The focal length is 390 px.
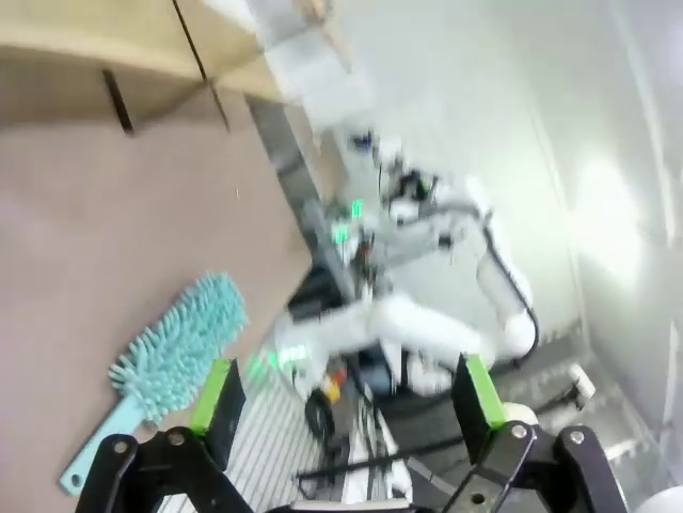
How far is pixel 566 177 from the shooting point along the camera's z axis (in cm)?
311.0

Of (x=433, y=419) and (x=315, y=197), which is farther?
(x=433, y=419)

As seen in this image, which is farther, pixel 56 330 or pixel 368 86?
pixel 368 86

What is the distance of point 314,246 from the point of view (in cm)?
214.3

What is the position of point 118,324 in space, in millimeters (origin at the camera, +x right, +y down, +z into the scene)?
(-274, 76, 416)

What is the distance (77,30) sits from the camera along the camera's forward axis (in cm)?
24.4

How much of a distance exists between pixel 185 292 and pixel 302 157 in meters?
1.532

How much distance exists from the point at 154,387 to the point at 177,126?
50.7 cm

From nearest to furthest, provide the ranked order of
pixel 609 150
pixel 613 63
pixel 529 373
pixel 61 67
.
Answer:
pixel 61 67 < pixel 613 63 < pixel 609 150 < pixel 529 373

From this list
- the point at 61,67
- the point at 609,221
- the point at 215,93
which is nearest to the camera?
the point at 61,67

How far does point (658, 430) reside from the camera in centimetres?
209.7

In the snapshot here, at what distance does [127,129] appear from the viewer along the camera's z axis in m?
0.525

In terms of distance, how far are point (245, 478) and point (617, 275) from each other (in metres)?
3.163

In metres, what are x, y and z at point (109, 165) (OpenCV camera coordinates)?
(-0.333, -0.138, 0.472)

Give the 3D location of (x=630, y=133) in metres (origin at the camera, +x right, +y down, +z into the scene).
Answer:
(1.814, -0.815, 1.871)

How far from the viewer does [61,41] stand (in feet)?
0.734

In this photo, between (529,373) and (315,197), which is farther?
(529,373)

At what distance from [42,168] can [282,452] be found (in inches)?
32.73

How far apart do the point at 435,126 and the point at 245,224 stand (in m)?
3.009

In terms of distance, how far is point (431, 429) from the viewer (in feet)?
11.249

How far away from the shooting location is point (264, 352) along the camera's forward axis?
1.001 metres

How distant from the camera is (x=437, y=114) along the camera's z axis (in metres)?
3.351

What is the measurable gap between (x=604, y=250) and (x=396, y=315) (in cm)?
277.9
